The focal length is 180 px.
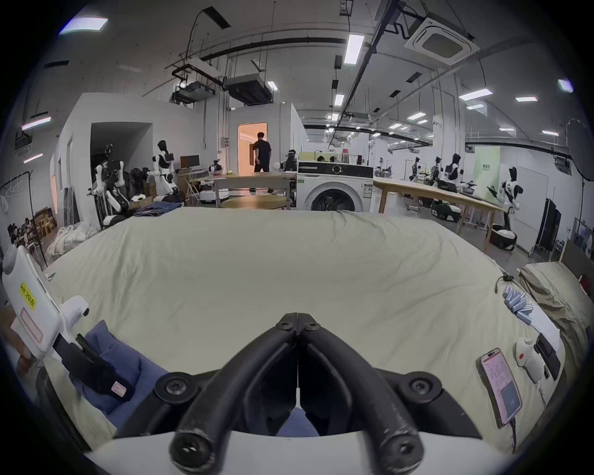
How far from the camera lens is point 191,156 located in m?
4.443

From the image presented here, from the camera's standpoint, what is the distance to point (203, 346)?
0.214 m

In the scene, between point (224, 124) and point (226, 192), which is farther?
point (224, 124)

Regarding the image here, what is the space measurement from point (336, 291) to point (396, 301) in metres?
0.131

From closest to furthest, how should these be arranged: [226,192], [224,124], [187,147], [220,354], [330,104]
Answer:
[220,354] → [226,192] → [187,147] → [224,124] → [330,104]

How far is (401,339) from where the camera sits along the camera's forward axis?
22.9cm

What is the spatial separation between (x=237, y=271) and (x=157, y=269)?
0.777 ft

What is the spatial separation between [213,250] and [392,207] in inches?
175.52

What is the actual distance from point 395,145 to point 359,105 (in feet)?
8.946

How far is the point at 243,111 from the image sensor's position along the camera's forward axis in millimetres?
5166

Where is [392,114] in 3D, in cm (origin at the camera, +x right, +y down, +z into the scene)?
(440.7, -568.3, 605.7)

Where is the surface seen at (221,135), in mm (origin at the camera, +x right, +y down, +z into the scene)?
(-2657, -3585, 5169)

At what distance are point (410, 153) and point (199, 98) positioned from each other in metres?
8.352

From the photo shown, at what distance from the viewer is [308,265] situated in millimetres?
441

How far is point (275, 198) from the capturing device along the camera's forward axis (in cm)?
191.8

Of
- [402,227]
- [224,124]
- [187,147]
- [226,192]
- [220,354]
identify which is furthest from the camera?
[224,124]

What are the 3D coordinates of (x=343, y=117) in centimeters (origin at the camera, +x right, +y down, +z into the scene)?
(206.9, -536.6, 649.5)

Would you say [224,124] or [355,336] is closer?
[355,336]

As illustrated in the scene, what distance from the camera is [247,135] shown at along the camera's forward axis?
19.717 ft

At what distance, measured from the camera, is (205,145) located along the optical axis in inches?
198.89

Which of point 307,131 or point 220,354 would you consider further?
point 307,131

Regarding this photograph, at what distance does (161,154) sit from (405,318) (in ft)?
13.963

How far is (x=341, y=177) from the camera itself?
1228 millimetres
